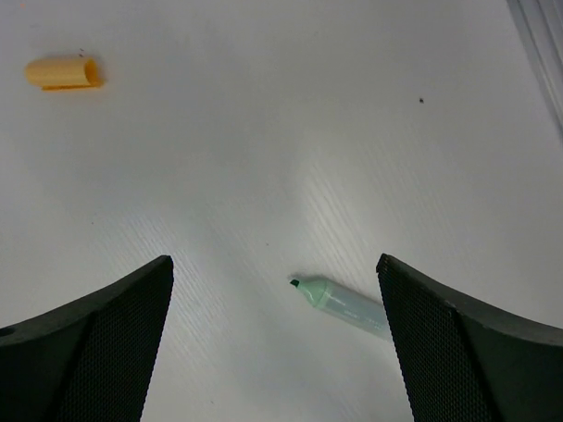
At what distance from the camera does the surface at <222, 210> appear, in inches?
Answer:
around 10.9 in
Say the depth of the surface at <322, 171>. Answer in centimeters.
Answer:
around 27.9 cm
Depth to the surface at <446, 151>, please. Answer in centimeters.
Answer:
around 28.4 cm
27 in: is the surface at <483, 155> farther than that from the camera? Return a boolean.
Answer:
false
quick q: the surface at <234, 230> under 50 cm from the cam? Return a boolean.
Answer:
true
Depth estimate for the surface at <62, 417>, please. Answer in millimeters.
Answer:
around 73 mm
